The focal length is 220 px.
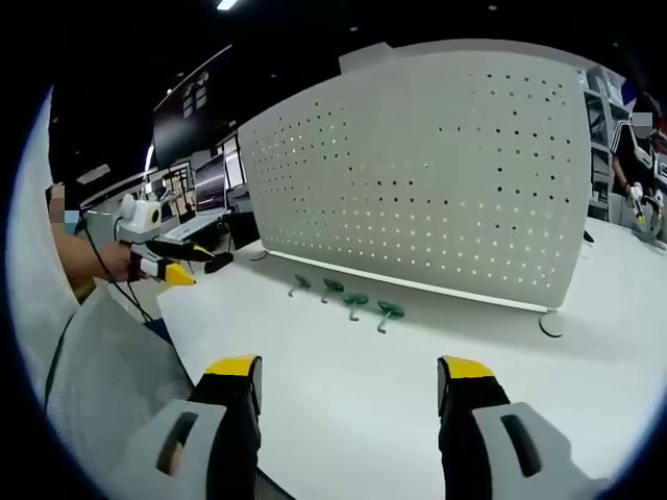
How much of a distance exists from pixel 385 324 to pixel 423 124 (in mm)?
287

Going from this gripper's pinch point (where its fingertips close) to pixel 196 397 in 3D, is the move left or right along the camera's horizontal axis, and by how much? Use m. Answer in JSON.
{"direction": "left", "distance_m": 0.070}

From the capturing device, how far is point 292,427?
172 millimetres

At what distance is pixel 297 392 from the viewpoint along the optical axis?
21.5 centimetres

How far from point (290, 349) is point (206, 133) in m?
0.786

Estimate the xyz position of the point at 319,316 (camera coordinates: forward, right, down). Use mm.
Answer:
(340, -42, 96)

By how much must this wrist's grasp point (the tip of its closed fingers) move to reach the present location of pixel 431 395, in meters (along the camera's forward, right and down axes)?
(0.060, 0.080, 0.093)

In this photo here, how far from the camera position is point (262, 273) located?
0.507 meters

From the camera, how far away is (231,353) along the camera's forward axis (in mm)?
276

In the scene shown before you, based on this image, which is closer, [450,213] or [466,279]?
[450,213]

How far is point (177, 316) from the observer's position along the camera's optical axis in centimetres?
37.0

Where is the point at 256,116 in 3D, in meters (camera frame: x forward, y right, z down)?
(0.414, -0.211, -0.331)

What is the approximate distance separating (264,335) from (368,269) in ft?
0.739

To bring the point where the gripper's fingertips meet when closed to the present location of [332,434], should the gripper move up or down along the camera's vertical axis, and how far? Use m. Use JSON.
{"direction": "down", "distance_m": 0.120}

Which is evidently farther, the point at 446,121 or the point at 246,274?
the point at 246,274

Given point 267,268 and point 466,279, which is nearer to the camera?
point 466,279

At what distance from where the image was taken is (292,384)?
8.86 inches

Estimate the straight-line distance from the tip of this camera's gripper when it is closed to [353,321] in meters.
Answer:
0.197

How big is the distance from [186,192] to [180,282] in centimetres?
471.0

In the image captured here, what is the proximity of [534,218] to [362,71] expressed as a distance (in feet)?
1.069

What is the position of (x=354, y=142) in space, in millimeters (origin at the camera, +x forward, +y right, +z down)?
(319, 14, -182)

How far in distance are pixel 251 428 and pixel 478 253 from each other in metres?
0.327

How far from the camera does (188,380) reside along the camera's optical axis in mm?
234

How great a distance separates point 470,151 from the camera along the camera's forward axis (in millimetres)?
229

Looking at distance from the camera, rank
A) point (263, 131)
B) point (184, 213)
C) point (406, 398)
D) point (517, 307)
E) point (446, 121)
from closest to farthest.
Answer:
point (406, 398) → point (446, 121) → point (517, 307) → point (263, 131) → point (184, 213)

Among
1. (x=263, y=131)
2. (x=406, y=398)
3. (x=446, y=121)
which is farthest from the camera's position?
(x=263, y=131)

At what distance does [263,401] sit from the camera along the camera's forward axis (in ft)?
0.664
